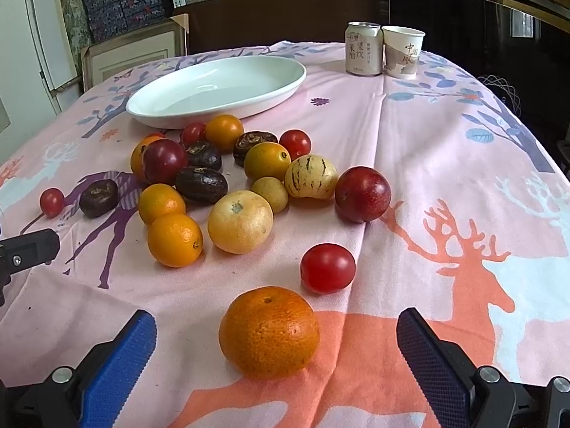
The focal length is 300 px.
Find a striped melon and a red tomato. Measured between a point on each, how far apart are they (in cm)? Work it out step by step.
Striped melon: at (311, 177), depth ≈ 20.6 cm
Red tomato: at (327, 268), depth ≈ 16.0 cm
Gap in the image plane ≈ 5.7 cm
Depth gap = 20.6 - 16.0 = 4.6 cm
Total distance = √(gap in the image plane² + depth gap²) = √(5.7² + 4.6²) = 7.3 cm
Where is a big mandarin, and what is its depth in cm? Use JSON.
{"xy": [270, 332], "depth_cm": 11.7}
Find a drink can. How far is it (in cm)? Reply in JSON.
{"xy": [364, 48], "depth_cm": 40.4}
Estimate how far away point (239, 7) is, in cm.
100.9
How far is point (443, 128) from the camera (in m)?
0.288
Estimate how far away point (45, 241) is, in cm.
13.4
